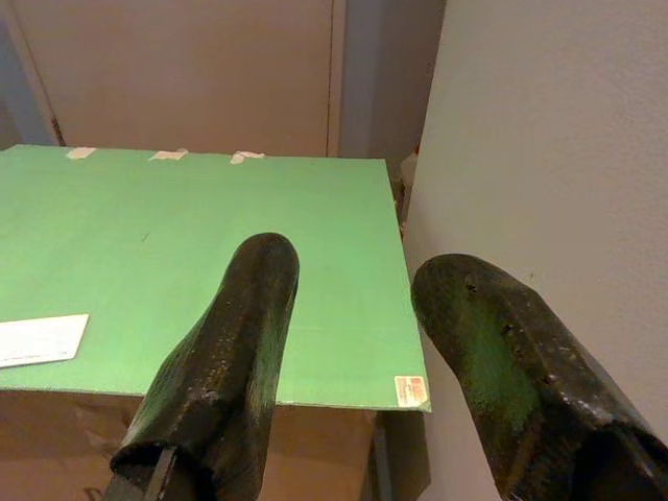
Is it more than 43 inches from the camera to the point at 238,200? no
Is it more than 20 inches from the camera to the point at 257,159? yes
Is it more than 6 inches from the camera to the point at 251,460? no
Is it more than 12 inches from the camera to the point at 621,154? no
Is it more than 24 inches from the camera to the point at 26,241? no
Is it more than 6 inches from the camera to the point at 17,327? yes
